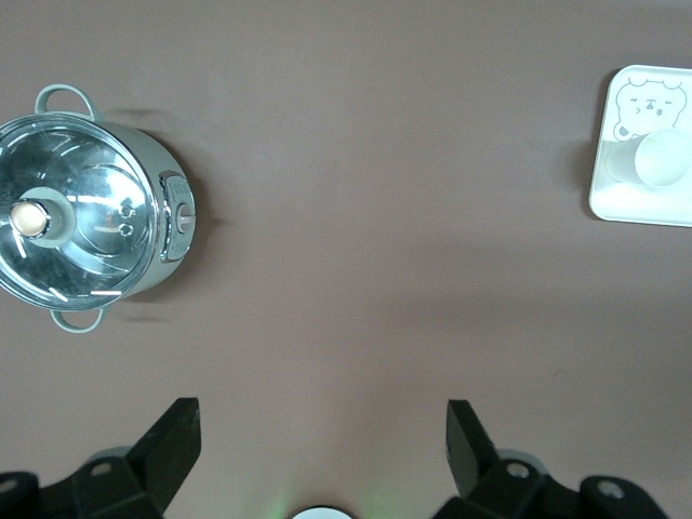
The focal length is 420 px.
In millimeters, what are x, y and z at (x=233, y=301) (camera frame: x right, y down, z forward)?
(-185, 59, 665)

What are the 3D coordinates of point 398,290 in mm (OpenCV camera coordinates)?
(77, 41, 660)

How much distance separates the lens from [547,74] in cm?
60.4

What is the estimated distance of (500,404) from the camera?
0.69m

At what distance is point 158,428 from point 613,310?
721 millimetres

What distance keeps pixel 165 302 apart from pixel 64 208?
228mm

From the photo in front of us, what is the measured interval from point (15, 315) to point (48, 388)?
132 mm

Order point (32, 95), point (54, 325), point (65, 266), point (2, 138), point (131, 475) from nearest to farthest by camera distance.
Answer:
point (131, 475) → point (2, 138) → point (65, 266) → point (32, 95) → point (54, 325)

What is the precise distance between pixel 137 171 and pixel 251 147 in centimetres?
17.5

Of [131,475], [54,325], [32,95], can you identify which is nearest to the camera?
[131,475]

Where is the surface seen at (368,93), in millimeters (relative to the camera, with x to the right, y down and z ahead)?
(27, -249, 610)

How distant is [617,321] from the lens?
667mm

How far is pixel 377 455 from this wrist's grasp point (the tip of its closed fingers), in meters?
0.61

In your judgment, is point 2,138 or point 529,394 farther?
point 529,394

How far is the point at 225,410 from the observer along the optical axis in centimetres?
69.6

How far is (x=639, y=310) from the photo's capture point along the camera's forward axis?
0.66m

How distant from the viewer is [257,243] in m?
0.65

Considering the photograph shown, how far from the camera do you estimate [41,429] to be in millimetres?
704

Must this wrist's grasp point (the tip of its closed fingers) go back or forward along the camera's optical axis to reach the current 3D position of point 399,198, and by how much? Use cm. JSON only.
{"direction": "forward", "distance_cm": 47.1}

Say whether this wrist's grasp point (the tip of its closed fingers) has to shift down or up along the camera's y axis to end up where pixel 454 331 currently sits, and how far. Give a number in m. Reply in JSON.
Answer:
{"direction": "down", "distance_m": 0.045}

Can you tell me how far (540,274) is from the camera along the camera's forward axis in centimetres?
65.5

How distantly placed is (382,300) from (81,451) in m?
0.58

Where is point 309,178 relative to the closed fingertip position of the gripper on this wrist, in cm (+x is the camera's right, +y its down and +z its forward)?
(-4.9, -19.1, 46.7)

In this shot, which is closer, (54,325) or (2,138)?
(2,138)

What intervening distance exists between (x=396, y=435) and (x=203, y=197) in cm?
49.6

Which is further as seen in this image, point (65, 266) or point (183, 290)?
point (183, 290)

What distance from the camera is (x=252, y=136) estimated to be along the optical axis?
621 millimetres
